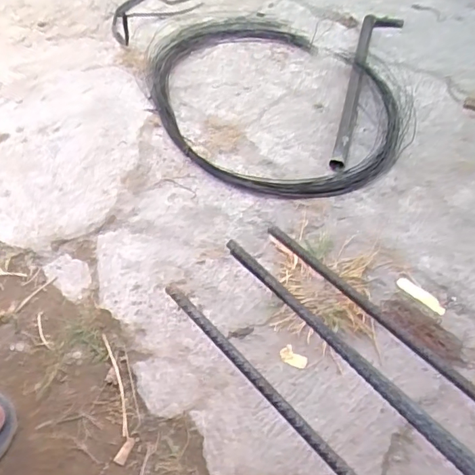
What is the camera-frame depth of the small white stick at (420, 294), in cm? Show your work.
Edge pixels: (397, 279), (445, 311)
Physical size across the line of sight ≈ 6.7 cm
Apparent size = √((445 − 397)² + (311 − 279)²) = 58 px
Focal length ≈ 510 px
Depth = focal length × physical size ÷ apparent size = 510 × 6.7 ÷ 58 = 58.9 cm
